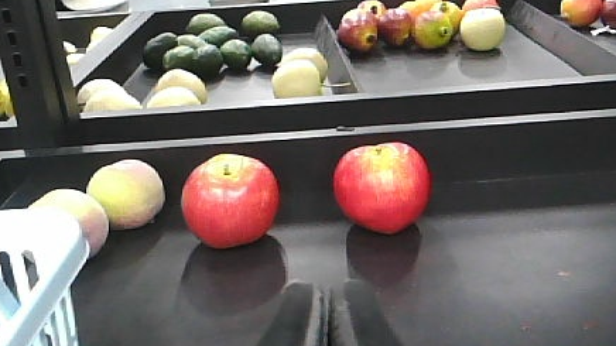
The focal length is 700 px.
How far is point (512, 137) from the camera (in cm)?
79.6
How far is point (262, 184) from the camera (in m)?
0.690
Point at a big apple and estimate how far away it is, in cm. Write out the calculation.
Location: (232, 195)
Edges: (181, 201), (279, 201)
Span in the image = 279 - 181 = 98 px
Physical span ~ 9.6 cm
Distance from the camera = focal length * physical span / span in the image = 700 * 9.6 / 98 = 68.6 cm
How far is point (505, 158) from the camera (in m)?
0.806
